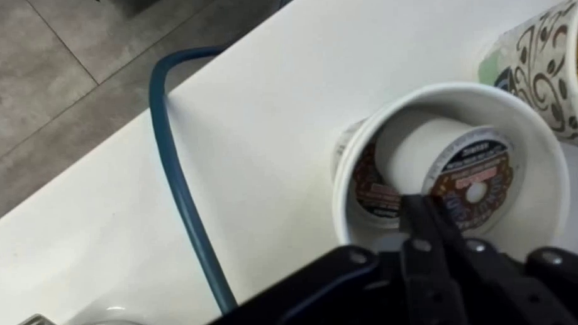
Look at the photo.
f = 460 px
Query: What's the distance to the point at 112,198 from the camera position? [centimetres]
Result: I'd say 27.6 cm.
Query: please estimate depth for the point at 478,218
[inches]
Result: It's about 7.1 in away.
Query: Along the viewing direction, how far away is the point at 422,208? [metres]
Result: Estimated at 0.151 m.
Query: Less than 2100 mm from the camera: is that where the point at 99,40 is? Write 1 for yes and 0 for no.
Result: 1
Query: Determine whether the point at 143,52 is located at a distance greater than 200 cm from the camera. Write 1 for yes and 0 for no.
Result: 0
